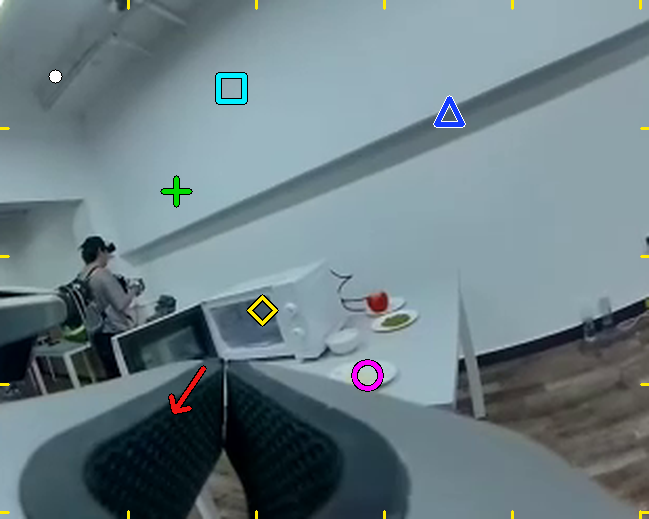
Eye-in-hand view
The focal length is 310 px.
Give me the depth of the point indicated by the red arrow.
about 0.08 meters

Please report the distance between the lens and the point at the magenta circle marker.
about 0.79 meters

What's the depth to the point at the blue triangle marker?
about 1.66 meters

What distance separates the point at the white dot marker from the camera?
about 1.96 meters

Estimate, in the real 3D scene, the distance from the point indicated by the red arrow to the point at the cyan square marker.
about 2.35 meters

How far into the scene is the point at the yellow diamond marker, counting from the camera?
about 1.08 meters

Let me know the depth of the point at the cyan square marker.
about 1.98 meters

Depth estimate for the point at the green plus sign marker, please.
about 2.32 meters

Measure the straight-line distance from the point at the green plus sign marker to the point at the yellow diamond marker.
about 1.74 meters

